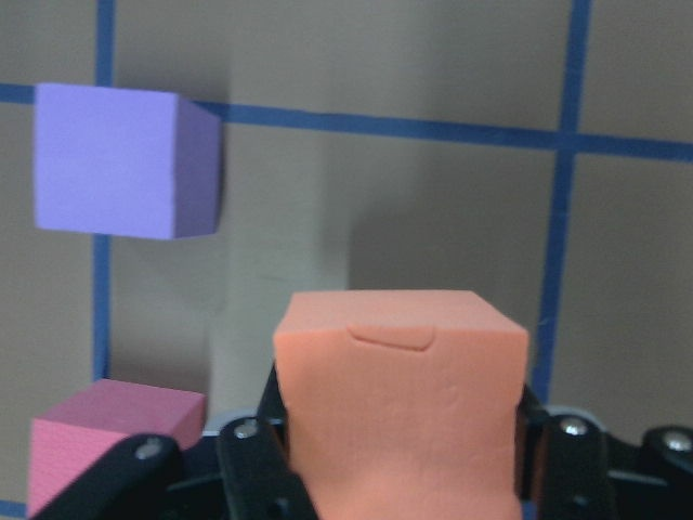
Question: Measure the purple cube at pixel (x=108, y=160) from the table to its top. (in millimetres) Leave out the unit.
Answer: 62

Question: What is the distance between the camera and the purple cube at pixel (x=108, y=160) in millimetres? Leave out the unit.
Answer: 208

